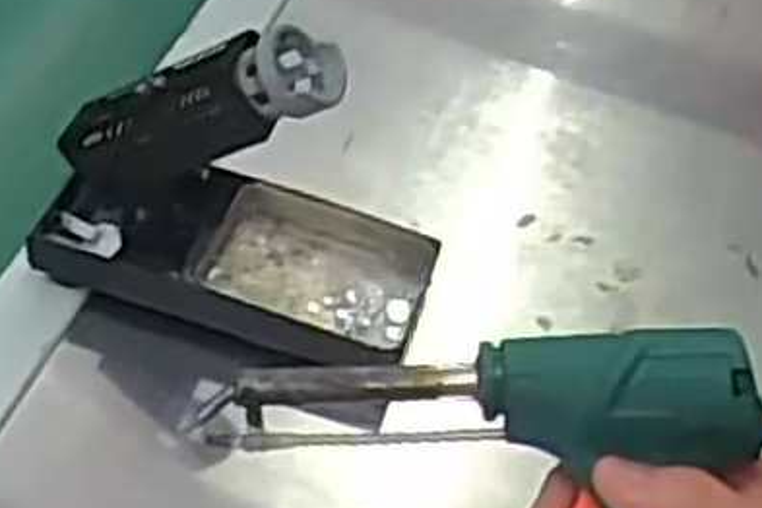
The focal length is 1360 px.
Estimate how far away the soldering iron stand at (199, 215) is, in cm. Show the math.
Opposite edges: (65, 126), (441, 249)
True span ≈ 16.0 cm
Span in the image = √((441 − 65)² + (249 − 126)²) = 396 px
Distance from the camera = focal length × true span / span in the image = 1360 × 16.0 / 396 = 54.9 cm
